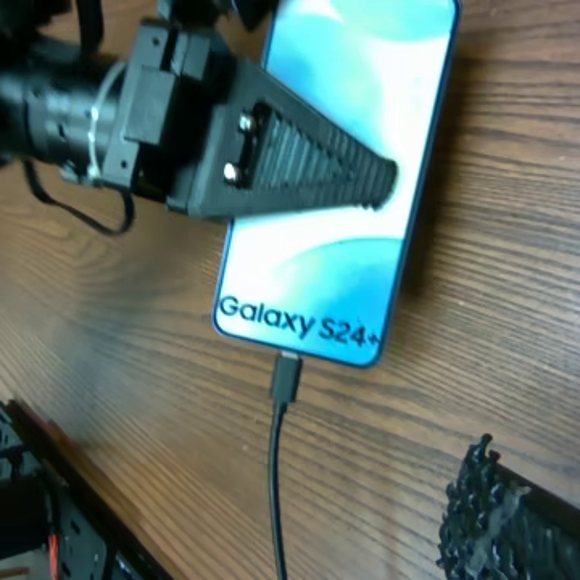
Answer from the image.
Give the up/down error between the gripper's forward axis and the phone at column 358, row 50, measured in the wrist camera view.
Up: 7.1 centimetres.
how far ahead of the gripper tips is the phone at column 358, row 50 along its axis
Approx. 16.9 centimetres.
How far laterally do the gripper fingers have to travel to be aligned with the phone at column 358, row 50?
Right: 5.6 centimetres.
